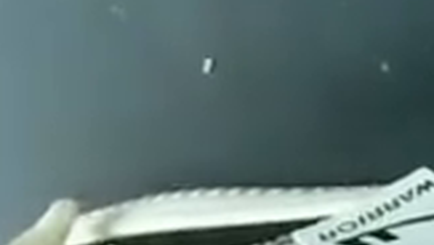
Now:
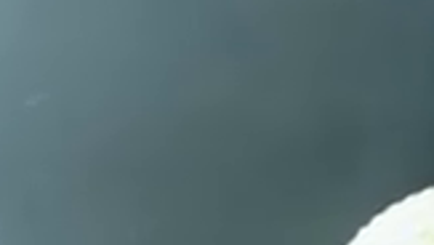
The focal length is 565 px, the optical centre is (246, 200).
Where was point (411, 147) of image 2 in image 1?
[20, 206]
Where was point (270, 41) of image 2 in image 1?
out of view
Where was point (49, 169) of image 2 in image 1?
out of view
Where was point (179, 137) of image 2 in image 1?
out of view
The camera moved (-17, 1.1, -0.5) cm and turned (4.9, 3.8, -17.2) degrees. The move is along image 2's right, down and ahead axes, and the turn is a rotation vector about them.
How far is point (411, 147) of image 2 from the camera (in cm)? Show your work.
In image 1: (20, 206)
Lens distortion: too large to triangulate
Depth by eye: about 21.5 cm
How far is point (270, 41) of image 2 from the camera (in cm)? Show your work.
In image 1: out of view, so can't triangulate
Depth by eye: about 24.1 cm
